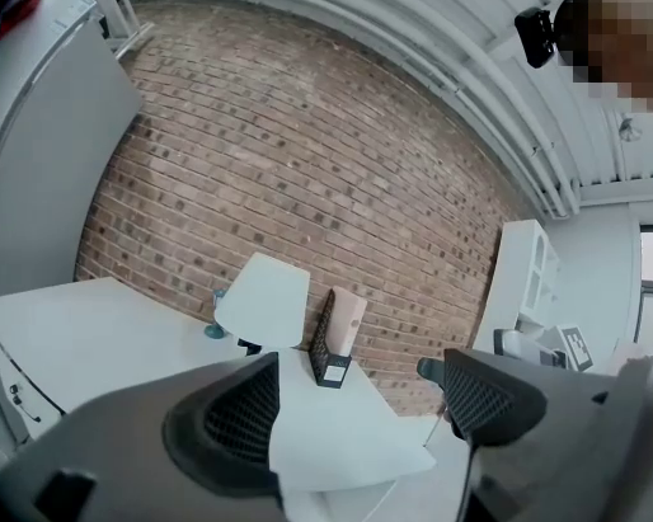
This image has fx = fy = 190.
What's the z-distance of pixel column 353, row 423 from the camera? Tell me briefly. It's 434 mm away.
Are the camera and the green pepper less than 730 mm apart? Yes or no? I can't tell, because I don't see any green pepper.
Where in the image do you see a lamp, and how far from the camera (in mm)? column 264, row 299, 393 mm
Say the depth of pixel column 397, row 244. Tell me briefly. It's 893 mm away.
